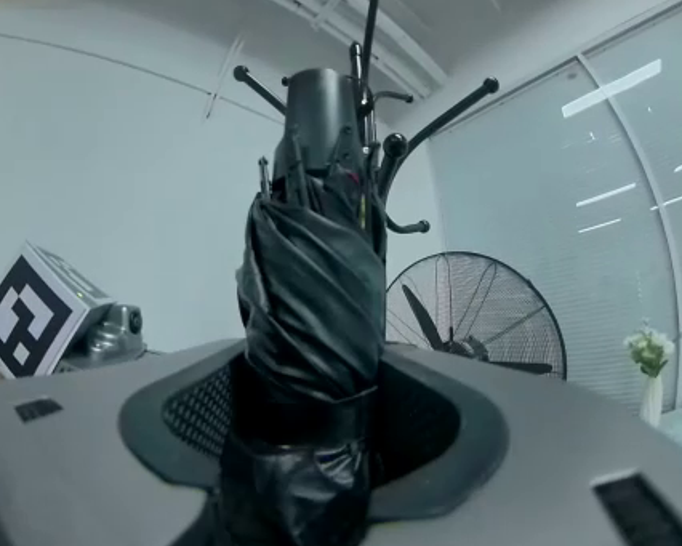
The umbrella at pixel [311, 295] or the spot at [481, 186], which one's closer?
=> the umbrella at pixel [311, 295]
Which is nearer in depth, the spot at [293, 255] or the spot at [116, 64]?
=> the spot at [293, 255]
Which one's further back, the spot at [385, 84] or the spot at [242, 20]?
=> the spot at [385, 84]
